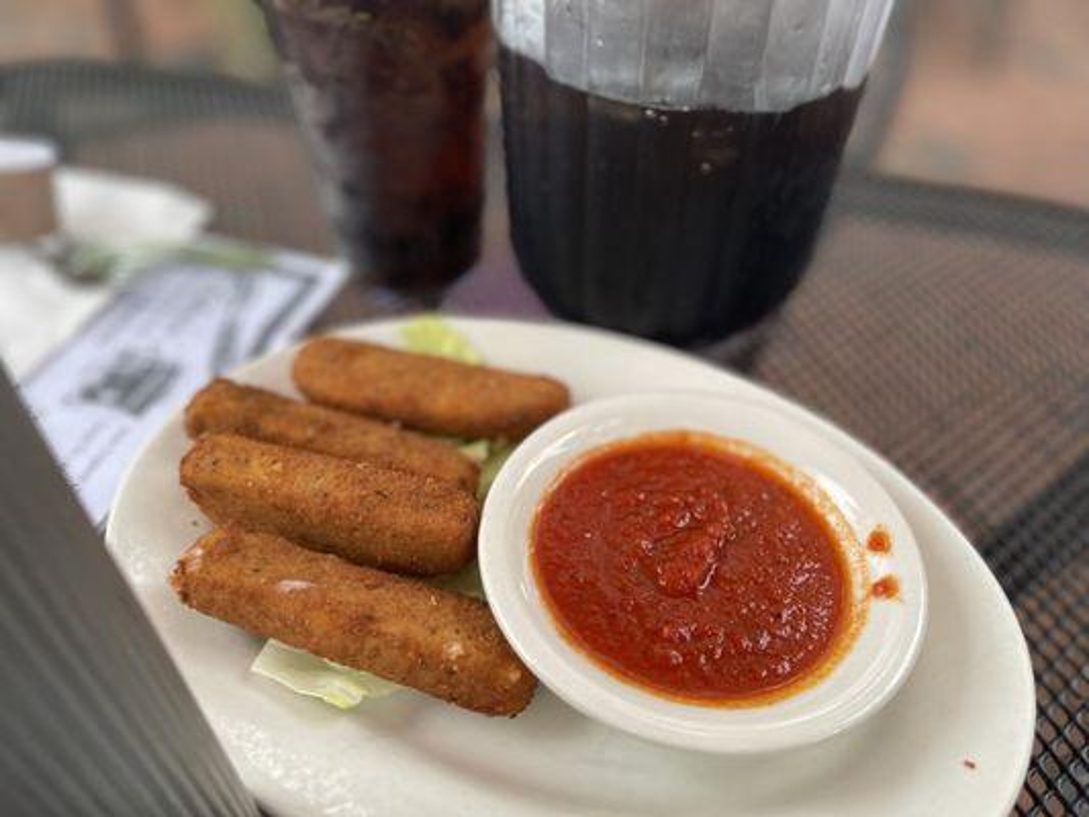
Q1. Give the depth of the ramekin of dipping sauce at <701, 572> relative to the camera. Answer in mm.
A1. Approximately 388 millimetres

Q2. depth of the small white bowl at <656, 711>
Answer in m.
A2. Approximately 0.358 metres

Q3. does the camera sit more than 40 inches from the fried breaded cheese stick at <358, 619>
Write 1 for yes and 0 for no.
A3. 0

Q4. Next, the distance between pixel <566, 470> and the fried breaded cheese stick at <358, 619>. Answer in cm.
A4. Approximately 7.4 centimetres

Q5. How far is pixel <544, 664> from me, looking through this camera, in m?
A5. Approximately 0.364 metres

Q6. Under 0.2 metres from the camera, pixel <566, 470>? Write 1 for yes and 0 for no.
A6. 0

